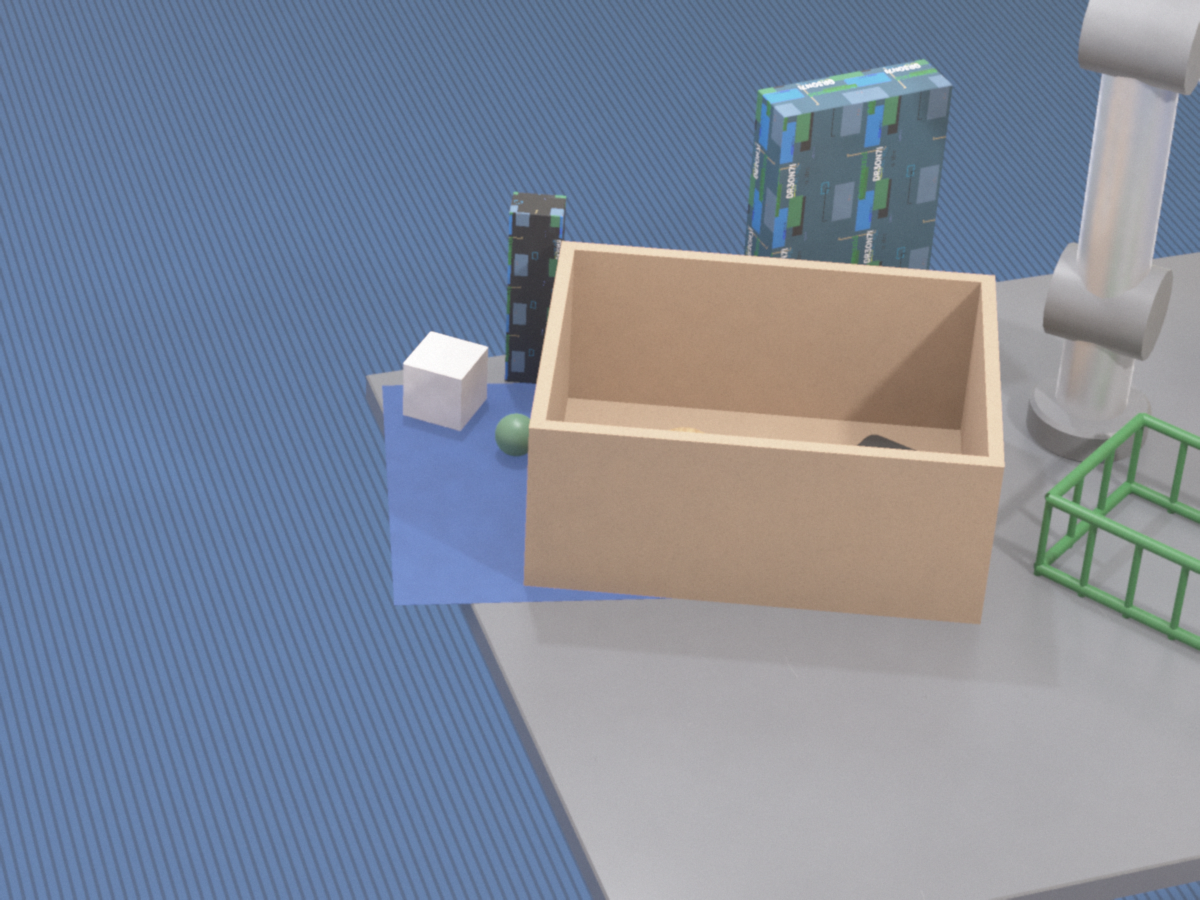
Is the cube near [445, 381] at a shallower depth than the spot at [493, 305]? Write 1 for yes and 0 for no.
1

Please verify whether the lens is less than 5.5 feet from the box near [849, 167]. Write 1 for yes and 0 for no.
0

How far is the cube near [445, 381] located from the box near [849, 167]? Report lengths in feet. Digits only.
1.4

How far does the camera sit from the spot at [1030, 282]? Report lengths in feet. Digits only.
9.9

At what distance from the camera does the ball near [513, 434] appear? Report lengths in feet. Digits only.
8.9

